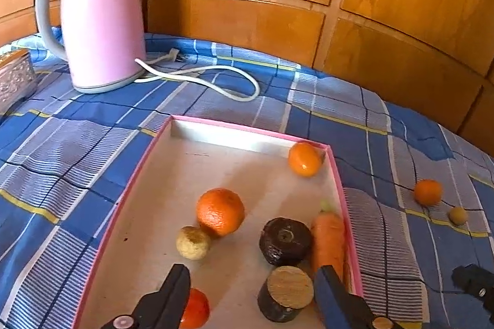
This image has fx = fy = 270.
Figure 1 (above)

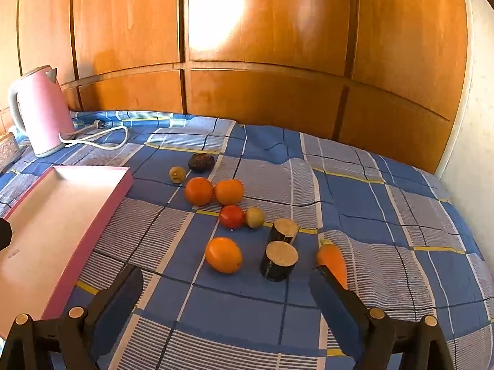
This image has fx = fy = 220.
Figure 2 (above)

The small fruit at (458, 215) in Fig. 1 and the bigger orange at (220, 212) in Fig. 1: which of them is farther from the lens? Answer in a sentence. That's the small fruit.
